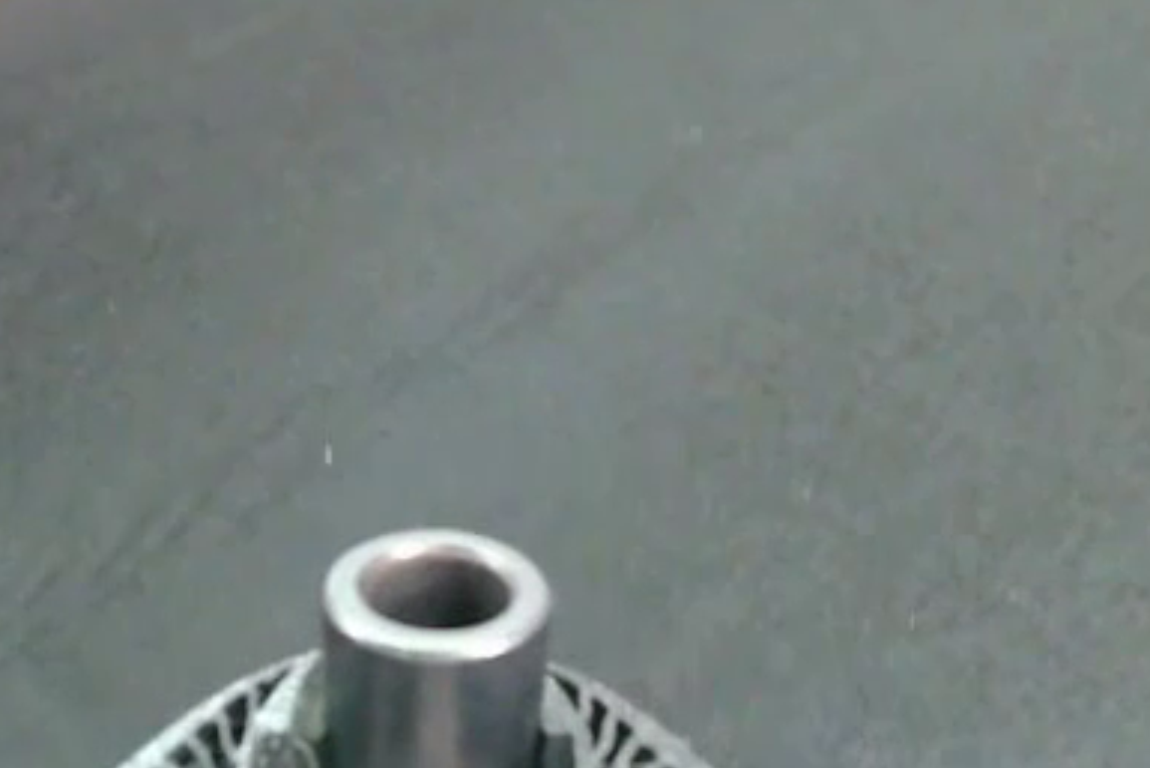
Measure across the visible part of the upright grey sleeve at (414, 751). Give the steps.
Real span ≈ 1.9 cm
Opposite edges: (324, 751), (536, 751)
Span in pixels = 536 - 324 = 212 px
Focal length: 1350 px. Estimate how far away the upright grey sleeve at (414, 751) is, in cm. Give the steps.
Depth = focal length × real span / span in pixels = 1350 × 1.9 / 212 = 12.1 cm
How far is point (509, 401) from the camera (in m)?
0.289
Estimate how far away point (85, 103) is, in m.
0.353
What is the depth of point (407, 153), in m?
0.341
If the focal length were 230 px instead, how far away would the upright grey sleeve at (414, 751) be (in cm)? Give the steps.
Depth = focal length × real span / span in pixels = 230 × 1.9 / 212 = 2.1 cm
